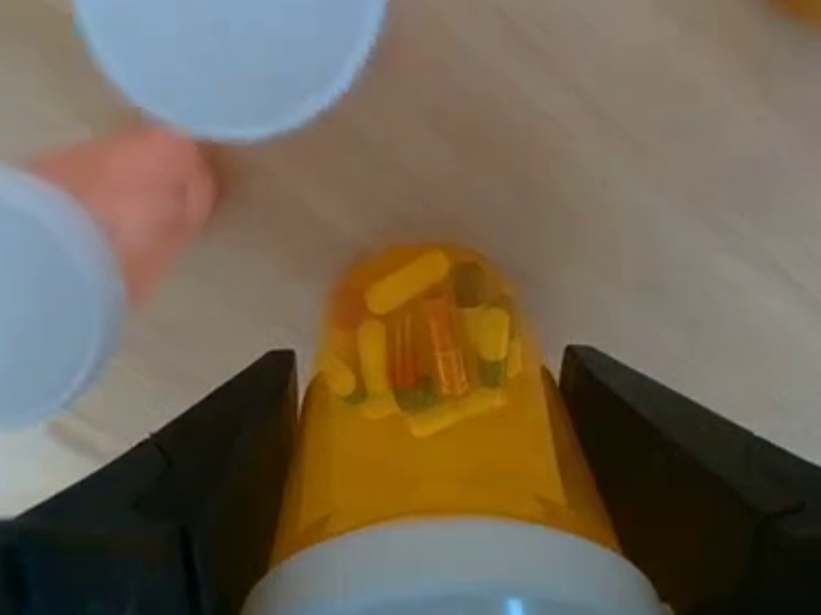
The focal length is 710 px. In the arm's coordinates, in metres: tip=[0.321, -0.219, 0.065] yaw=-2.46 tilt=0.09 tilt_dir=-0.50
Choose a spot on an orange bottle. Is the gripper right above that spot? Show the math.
Orange bottle: at (422, 435)
Spot straight below the gripper: (427, 379)
Offset right in the image ≈ -0.002 m
Offset up in the image ≈ 0.008 m (as if seen from straight overhead; perspective puts the point's pixel below the landing spot)
Image right, in the arm's axes = (cos(yaw), sin(yaw)) = (cos(-2.46), sin(-2.46)) = (-0.777, -0.630)
Image up, in the arm's axes = (-sin(yaw), cos(yaw)) = (0.630, -0.777)
Move = offset right * image right + offset up * image up = -0.002 * (-0.777, -0.630) + 0.008 * (0.630, -0.777) = (0.007, -0.005) m
New position = tip + move = (0.321, -0.219) + (0.007, -0.005) = (0.328, -0.224) m
Distance to move = sqrt(0.007^2 + (-0.005)^2) = 0.009 m
Lined up (within 0.02 m)? 0.009 < 0.02, so yes
